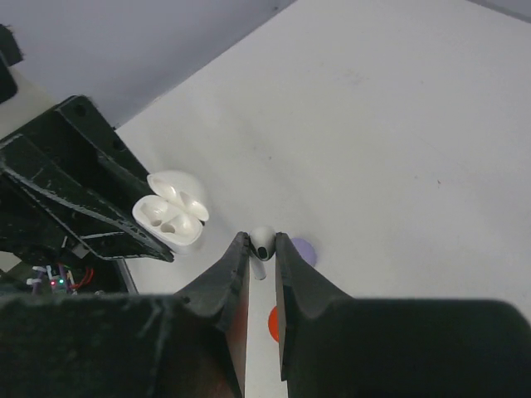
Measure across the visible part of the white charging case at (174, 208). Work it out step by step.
Physical size: about 4.3 cm
Edge pixels: (160, 240), (190, 175)
Size in pixels = sqrt((190 - 160)^2 + (240 - 175)^2) = 72 px
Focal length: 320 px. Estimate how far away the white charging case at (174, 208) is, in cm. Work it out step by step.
Depth = focal length * physical size / size in pixels = 320 * 4.3 / 72 = 19.1 cm
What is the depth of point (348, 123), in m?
0.49
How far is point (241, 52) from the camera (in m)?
0.64
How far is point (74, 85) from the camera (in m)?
0.63
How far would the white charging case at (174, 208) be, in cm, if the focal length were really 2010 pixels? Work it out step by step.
Depth = focal length * physical size / size in pixels = 2010 * 4.3 / 72 = 120.0 cm
